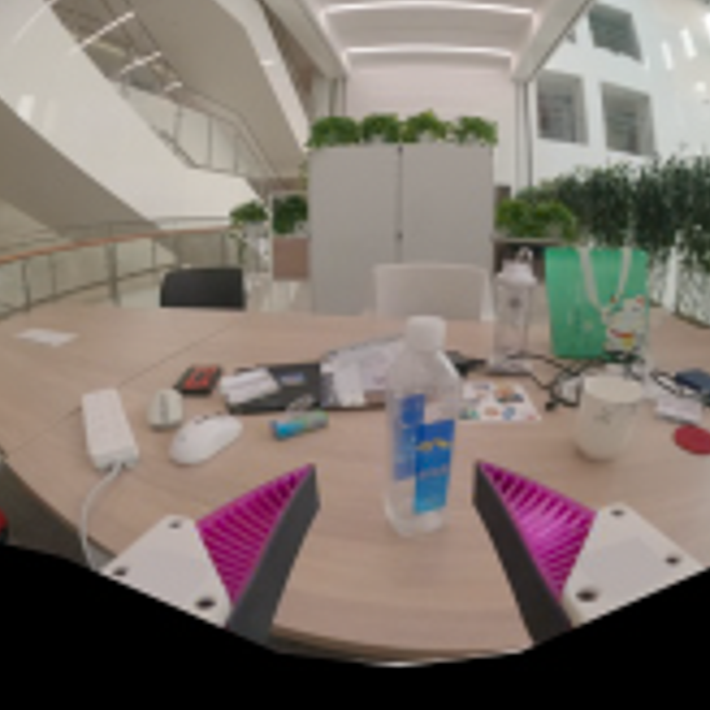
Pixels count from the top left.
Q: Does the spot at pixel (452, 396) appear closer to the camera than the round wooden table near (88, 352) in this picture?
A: Yes
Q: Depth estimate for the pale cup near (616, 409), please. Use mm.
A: ~355 mm
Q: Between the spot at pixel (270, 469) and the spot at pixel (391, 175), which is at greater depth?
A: The spot at pixel (391, 175)
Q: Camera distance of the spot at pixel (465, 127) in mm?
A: ~2688 mm
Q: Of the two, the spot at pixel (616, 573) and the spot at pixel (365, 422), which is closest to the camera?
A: The spot at pixel (616, 573)
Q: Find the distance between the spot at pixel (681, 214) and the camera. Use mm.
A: ~2229 mm
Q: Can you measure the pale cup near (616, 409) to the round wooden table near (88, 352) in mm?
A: ~1141 mm
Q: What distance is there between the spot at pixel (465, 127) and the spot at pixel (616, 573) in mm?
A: ~3391 mm
